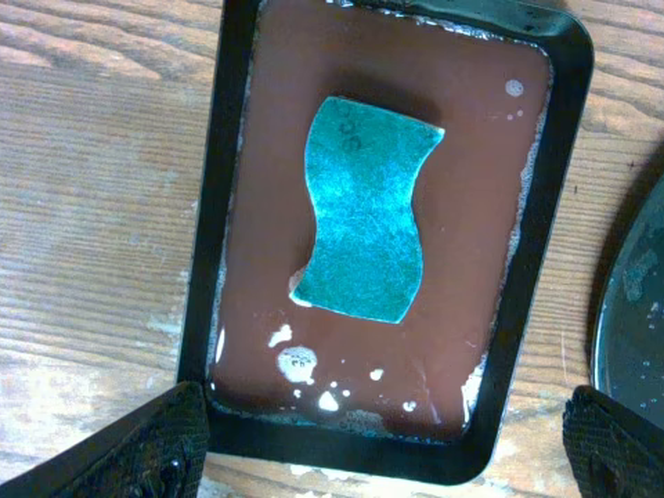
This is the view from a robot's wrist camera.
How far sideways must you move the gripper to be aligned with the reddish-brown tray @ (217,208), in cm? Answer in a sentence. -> In the left-right direction, the reddish-brown tray @ (217,208) is displaced from the claw by 9.3 centimetres left.
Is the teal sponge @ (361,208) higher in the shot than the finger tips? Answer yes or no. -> Yes.
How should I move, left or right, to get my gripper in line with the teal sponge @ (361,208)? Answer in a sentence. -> The teal sponge @ (361,208) is positioned to the gripper's left.
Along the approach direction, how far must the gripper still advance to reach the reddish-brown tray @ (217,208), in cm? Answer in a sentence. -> In the gripper's forward direction, the gap from the tips to the reddish-brown tray @ (217,208) measures 16.2 centimetres.
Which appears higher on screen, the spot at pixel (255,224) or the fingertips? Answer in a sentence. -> The spot at pixel (255,224) is higher in the camera image.
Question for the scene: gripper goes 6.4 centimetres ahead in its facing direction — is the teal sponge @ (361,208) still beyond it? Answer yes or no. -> yes
